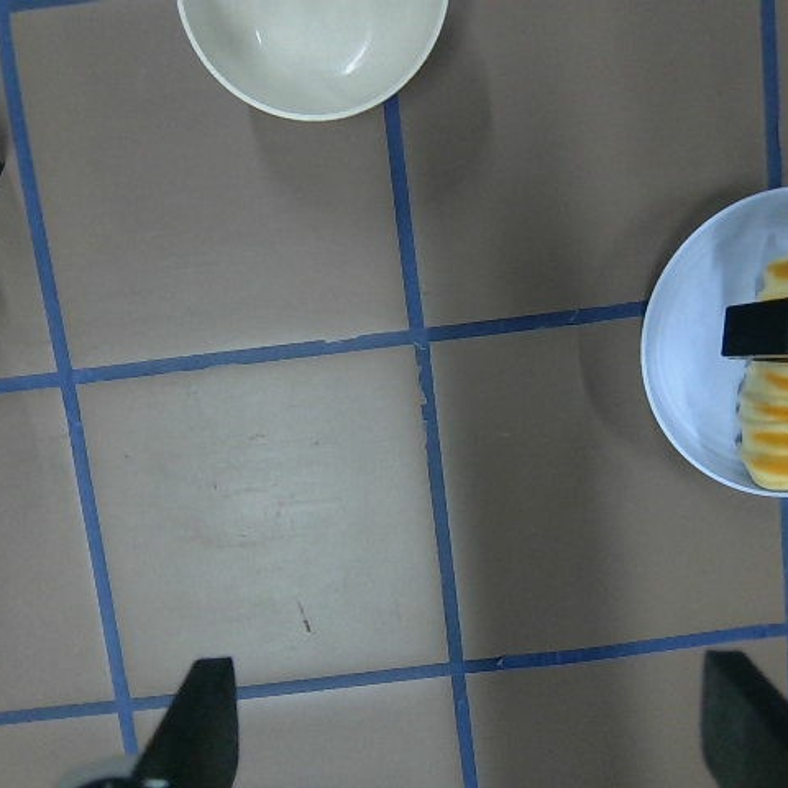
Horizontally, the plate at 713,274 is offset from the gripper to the right.
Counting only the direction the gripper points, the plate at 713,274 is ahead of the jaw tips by 357 millimetres.
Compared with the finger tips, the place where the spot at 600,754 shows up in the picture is lower.
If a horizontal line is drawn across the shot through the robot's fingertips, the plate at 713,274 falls above it.
